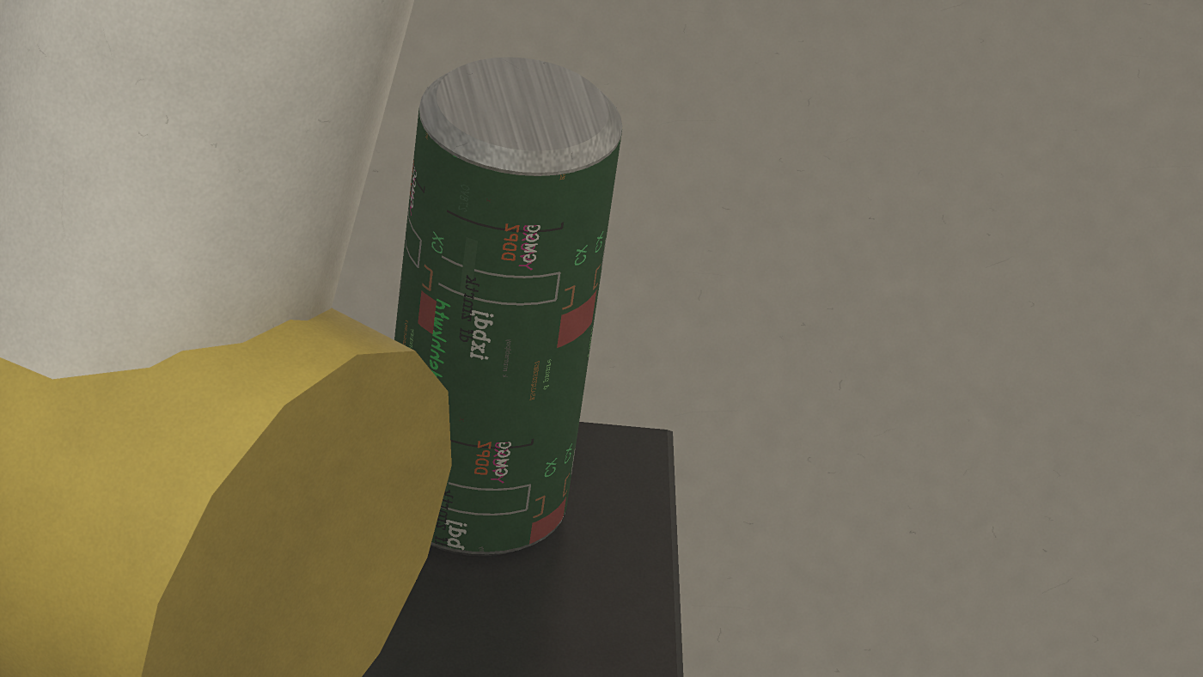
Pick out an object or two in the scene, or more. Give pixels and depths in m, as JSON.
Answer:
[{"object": "can", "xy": [507, 284], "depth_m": 0.902}]

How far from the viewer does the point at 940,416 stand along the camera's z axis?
236.8 cm

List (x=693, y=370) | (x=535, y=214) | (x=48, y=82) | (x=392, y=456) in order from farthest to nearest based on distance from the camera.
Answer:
(x=693, y=370)
(x=535, y=214)
(x=392, y=456)
(x=48, y=82)

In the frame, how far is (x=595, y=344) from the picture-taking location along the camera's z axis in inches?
94.00

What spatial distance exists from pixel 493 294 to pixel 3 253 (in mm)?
258

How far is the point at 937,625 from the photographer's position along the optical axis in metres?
2.187

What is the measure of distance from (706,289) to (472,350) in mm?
1546

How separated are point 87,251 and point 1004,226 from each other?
6.427ft

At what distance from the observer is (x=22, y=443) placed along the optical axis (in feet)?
2.164

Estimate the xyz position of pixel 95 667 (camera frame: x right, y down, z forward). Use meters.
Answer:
(-0.095, 0.062, 0.655)

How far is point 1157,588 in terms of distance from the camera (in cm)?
224.4

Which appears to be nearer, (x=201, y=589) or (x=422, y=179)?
(x=201, y=589)

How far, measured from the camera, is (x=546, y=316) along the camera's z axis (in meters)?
0.912

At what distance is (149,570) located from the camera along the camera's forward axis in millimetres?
645

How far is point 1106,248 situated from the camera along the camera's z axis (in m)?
2.562

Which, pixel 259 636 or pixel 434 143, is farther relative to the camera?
pixel 434 143

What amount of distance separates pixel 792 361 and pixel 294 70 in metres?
1.766

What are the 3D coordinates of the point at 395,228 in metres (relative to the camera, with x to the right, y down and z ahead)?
(-0.146, -0.078, 2.471)
